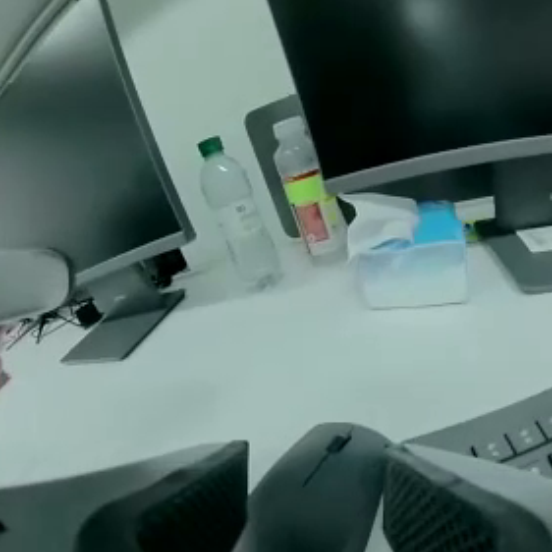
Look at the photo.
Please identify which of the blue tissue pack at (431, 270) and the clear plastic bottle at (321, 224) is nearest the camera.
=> the blue tissue pack
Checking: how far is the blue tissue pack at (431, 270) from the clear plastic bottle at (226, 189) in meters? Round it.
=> 0.27m
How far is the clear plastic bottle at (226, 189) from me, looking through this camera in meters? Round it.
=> 0.35m
